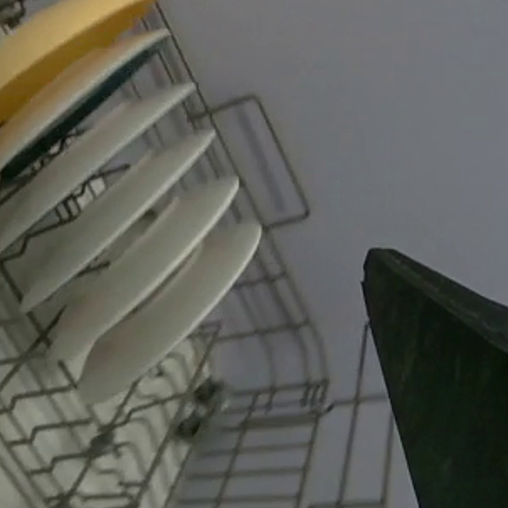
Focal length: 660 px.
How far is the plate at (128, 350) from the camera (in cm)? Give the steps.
True size ≈ 17.7 cm
Opposite edges: (81, 396), (258, 228)
Apparent size = √((258 - 81)² + (396 - 228)²) = 244 px
Distance = focal length × true size / apparent size = 660 × 17.7 / 244 = 47.9 cm
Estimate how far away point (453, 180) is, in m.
0.56
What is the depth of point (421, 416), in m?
0.12
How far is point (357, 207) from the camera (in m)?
0.61
